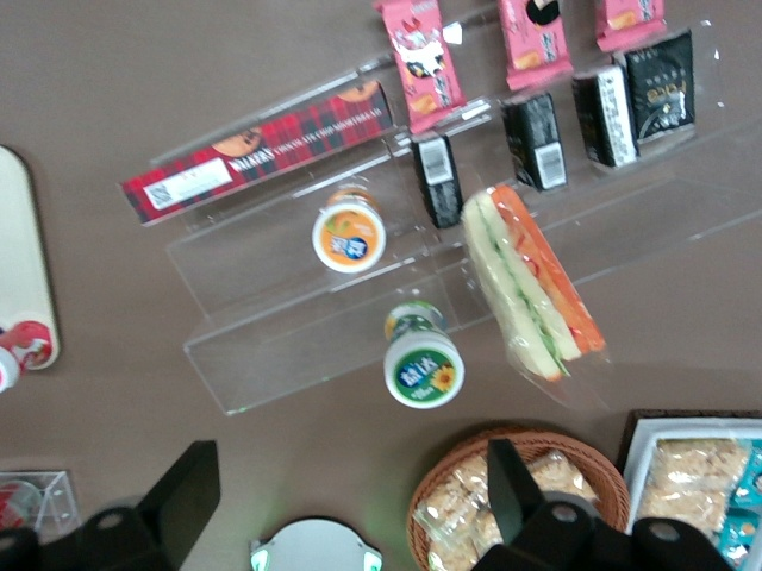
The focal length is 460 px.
Q: Is the sandwich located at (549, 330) at a distance of less than 31 cm from the tips of the gripper fingers?
(A) Yes (B) No
A: A
Q: How much approach distance remains between the fingertips and the tartan biscuit box located at (350, 118)?
(A) 24.1 cm (B) 6.2 cm (C) 9.7 cm (D) 15.3 cm
A: A
Q: Relative to my fingertips, how far to the side is the tartan biscuit box located at (350, 118)?
(A) right by 2.1 cm (B) left by 2.1 cm
A: B
